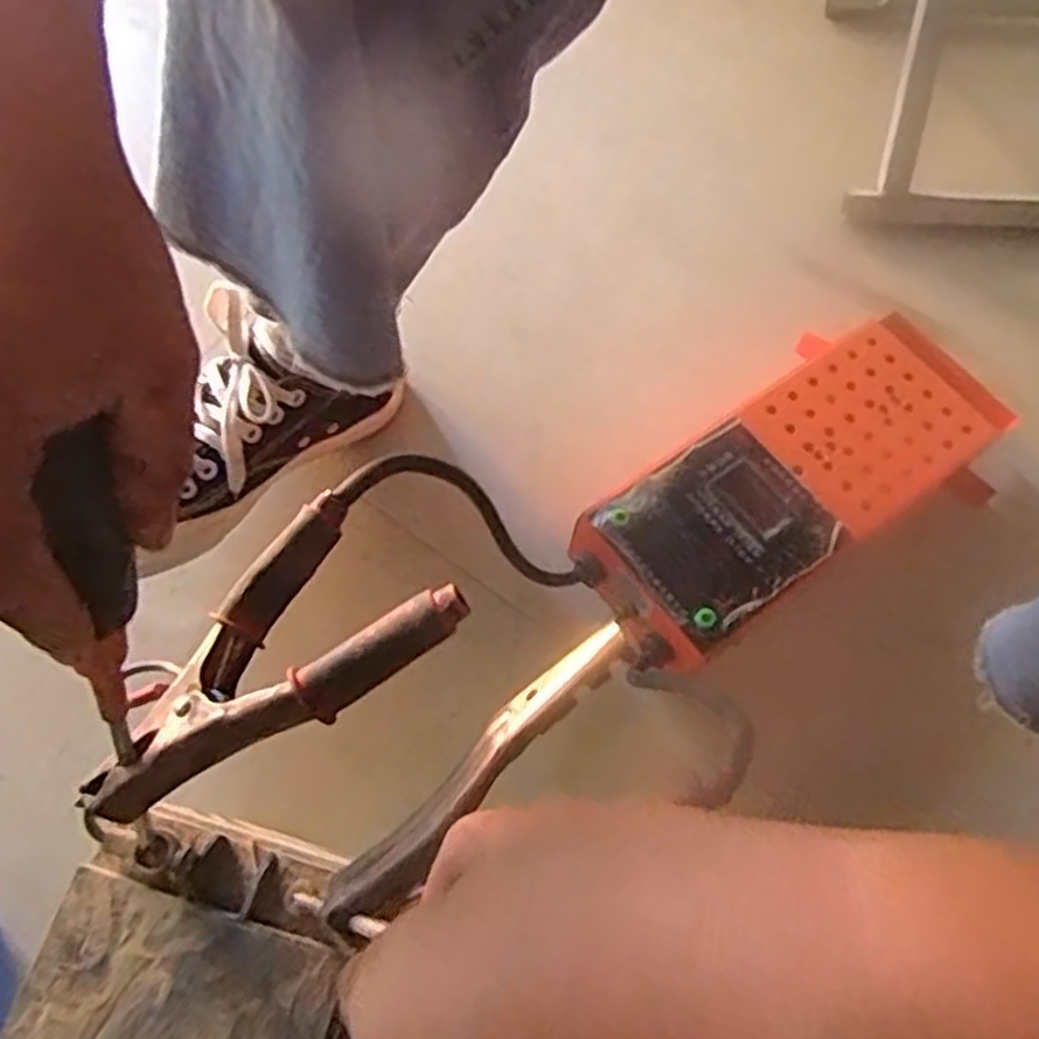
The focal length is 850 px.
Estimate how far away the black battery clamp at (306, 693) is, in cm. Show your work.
Edges: (343, 516), (86, 806)
Physical span ≈ 13.3 cm
Span in the image = √((343 − 86)² + (806 − 516)²) = 387 px
Depth = focal length × physical span / span in the image = 850 × 13.3 / 387 = 29.2 cm
